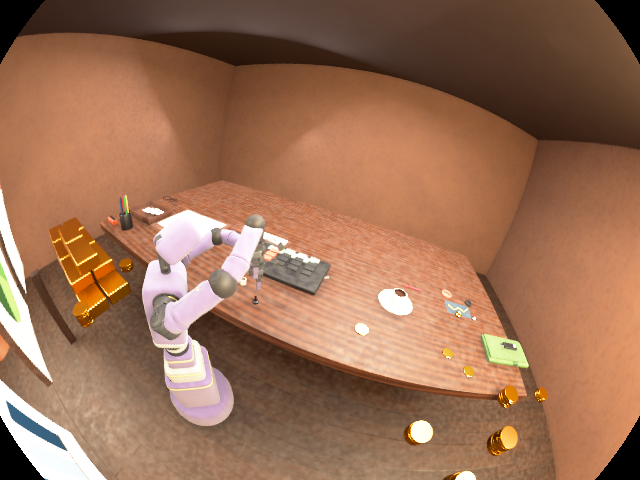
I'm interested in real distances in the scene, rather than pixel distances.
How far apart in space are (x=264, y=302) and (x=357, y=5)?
8.201 ft

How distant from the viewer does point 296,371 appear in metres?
1.506

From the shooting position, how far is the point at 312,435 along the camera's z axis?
1.051 meters

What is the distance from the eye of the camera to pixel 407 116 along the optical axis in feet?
10.302

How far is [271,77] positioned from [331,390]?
4.980 meters

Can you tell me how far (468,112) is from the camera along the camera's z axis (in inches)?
107.59

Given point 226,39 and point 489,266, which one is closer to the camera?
point 226,39

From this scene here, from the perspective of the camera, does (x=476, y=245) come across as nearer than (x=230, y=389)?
No

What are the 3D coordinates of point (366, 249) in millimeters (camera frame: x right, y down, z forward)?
(386, 79, 1799)

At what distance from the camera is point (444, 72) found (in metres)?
2.011

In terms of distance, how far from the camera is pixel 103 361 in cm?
93.8

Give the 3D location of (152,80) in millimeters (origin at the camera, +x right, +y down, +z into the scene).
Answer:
(-2627, -2501, 2076)

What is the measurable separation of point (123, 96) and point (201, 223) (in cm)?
271.1

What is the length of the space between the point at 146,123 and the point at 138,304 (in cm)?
280.9

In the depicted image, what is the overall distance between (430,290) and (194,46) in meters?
4.648

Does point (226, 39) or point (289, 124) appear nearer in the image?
point (226, 39)

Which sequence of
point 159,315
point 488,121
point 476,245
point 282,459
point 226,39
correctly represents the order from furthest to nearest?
1. point 476,245
2. point 488,121
3. point 226,39
4. point 282,459
5. point 159,315

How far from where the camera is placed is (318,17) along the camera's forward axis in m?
1.480

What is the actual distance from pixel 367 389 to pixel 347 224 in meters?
1.552

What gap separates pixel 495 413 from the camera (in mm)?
1129

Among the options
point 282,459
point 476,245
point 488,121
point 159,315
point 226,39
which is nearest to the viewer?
point 159,315

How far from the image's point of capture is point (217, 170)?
4608mm

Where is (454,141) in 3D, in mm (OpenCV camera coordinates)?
(2315, -1695, 3034)
